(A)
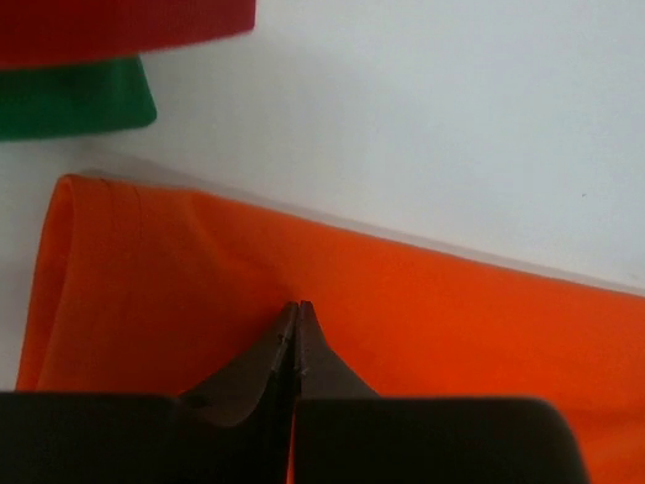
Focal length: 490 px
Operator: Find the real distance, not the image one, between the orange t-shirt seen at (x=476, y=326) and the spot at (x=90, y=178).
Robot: Around 6.3 in, point to point.
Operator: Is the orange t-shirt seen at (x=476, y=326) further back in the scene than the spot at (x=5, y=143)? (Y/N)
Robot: Y
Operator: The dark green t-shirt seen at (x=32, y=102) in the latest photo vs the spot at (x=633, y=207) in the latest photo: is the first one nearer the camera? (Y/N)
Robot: Y
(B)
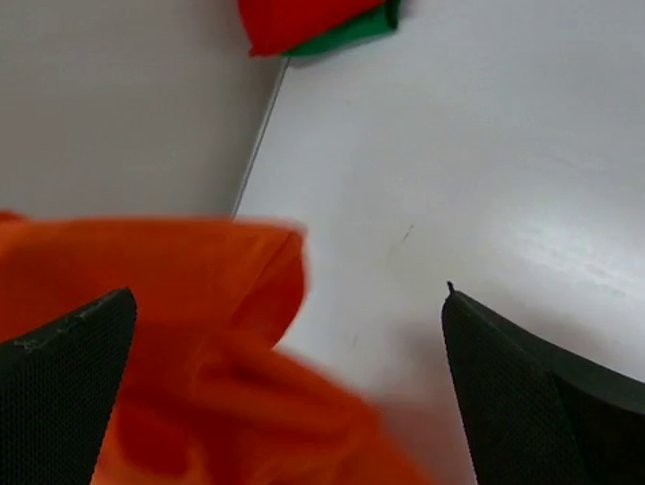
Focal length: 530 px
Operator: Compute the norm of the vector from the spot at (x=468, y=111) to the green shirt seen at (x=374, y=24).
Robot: Just about 6.9 in.
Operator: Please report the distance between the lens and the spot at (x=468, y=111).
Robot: 20.5 in, roughly.
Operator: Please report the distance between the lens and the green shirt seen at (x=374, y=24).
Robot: Approximately 24.0 in.
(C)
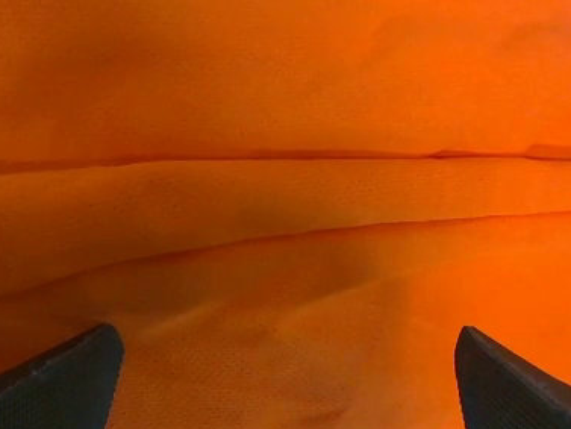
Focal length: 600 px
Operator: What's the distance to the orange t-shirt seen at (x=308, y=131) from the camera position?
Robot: Roughly 6.1 in.
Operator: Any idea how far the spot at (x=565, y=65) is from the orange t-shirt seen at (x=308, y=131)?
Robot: Around 3.8 in.
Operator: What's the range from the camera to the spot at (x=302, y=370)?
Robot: Somewhere near 6.7 in.
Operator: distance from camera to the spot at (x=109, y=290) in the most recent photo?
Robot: Around 5.7 in.
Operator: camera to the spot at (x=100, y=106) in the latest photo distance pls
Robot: Depth: 5.4 in.
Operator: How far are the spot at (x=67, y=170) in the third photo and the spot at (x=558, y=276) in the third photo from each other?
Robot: It's about 6.6 in.
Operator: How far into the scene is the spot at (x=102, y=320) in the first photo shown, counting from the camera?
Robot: 4.8 in.
